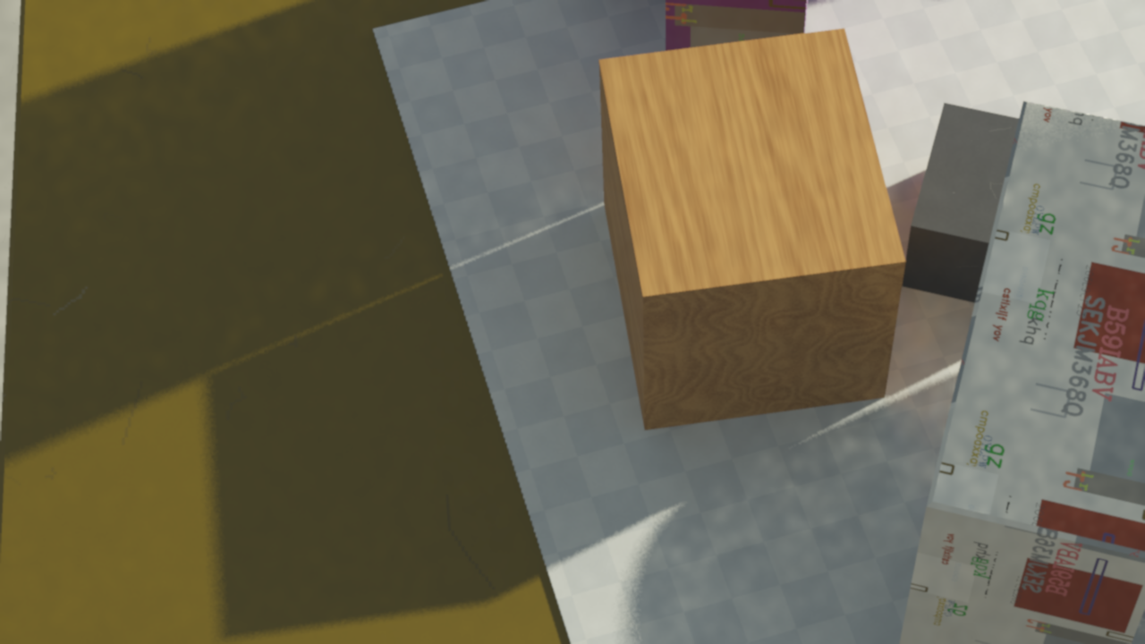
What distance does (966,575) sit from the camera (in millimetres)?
426

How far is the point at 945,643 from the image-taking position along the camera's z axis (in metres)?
0.450

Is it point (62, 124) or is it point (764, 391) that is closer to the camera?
point (764, 391)

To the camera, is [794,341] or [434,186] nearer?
[794,341]

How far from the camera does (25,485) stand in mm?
615

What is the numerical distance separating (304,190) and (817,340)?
0.524ft

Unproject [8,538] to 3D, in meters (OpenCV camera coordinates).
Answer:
(-0.144, 0.055, 0.607)

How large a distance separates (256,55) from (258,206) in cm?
5.4

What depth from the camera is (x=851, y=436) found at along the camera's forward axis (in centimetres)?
61.4

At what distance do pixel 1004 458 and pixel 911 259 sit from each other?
0.218 meters

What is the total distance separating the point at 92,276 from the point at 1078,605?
0.323 meters

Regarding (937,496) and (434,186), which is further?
(434,186)

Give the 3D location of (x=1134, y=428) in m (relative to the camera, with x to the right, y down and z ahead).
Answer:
(0.098, 0.019, 0.415)

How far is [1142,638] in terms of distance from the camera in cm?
58.0

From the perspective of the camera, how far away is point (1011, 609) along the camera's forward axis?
16.98 inches

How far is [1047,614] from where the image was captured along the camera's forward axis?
42.9cm

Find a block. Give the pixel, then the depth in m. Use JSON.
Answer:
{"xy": [749, 228], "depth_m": 0.573}

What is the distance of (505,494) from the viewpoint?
0.609m
